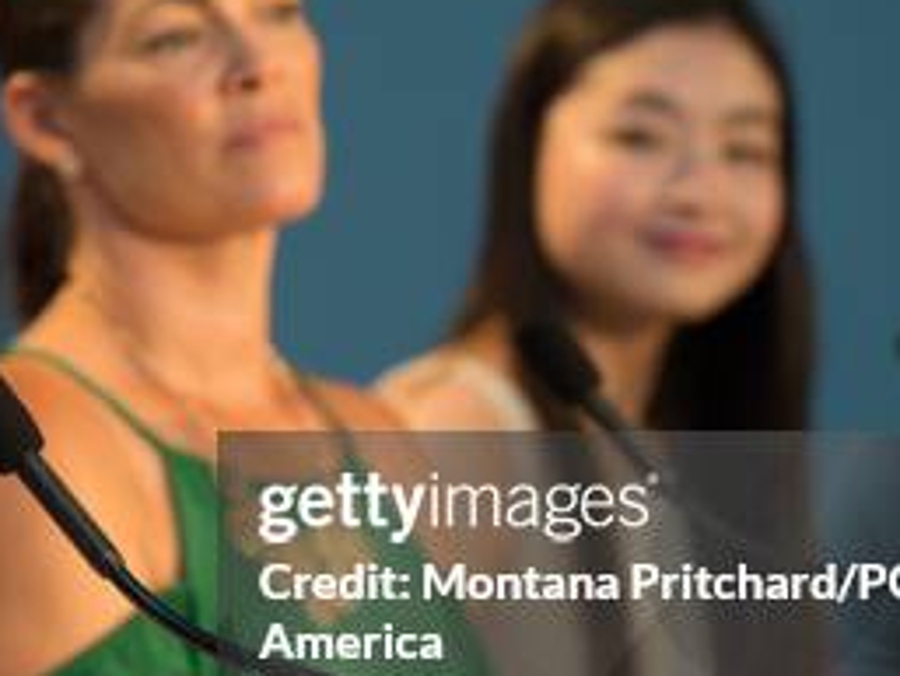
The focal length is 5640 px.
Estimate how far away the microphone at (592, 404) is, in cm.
480.5
